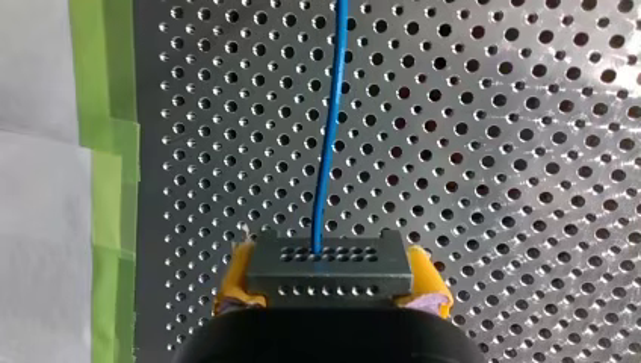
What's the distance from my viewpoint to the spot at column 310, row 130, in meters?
0.320 metres.

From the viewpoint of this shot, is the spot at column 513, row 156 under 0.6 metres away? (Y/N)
Y.

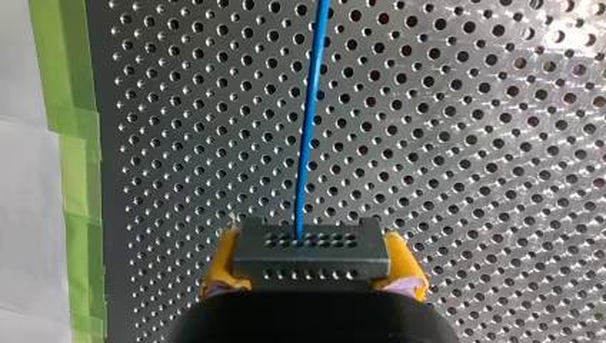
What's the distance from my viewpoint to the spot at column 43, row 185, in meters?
0.419 metres.

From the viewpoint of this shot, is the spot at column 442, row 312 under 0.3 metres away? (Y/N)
N.

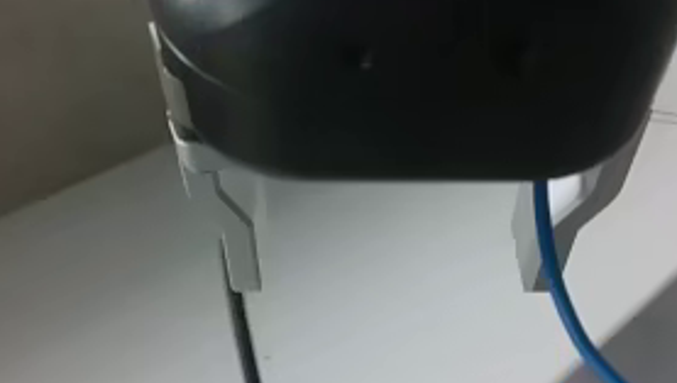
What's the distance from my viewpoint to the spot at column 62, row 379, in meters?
1.393 metres.

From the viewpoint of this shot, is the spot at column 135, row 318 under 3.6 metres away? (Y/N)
Y.

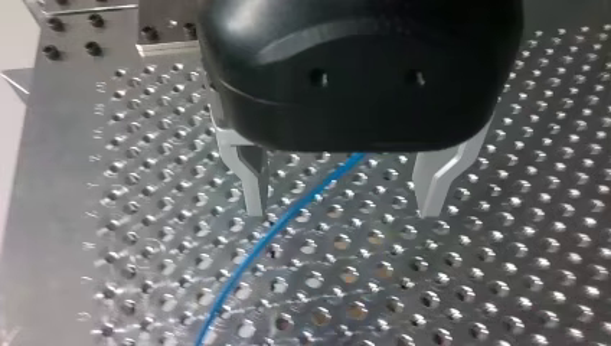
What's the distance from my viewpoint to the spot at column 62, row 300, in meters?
0.235 metres.

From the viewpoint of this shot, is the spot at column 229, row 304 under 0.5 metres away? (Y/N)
Y.

